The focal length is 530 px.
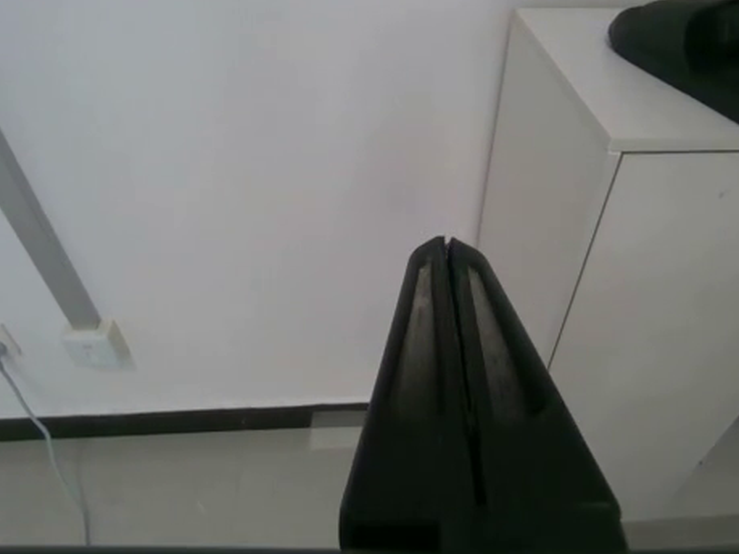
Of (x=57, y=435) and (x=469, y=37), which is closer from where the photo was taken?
(x=469, y=37)

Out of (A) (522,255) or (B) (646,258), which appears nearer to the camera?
(B) (646,258)

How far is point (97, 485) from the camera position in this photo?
2.865ft

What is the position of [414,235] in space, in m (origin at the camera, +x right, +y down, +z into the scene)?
(0.057, -0.051, 0.653)

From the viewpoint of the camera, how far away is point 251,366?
82.3 centimetres

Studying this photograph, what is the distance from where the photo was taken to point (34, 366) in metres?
0.803

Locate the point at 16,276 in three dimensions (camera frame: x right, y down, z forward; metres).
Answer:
(-0.439, -0.001, 0.682)

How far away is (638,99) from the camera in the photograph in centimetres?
32.1

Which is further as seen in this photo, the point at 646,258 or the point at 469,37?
the point at 469,37

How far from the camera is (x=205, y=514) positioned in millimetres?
842

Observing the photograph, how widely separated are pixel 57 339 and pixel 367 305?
438mm

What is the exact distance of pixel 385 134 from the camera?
0.565 metres

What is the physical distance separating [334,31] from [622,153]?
318mm

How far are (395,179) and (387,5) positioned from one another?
0.183 meters

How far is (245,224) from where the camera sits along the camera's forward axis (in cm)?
63.8

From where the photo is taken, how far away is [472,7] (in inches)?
19.14

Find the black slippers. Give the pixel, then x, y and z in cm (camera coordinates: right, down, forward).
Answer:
(728, 49), at (23.4, -14.9, 32.5)

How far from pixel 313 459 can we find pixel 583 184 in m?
0.714
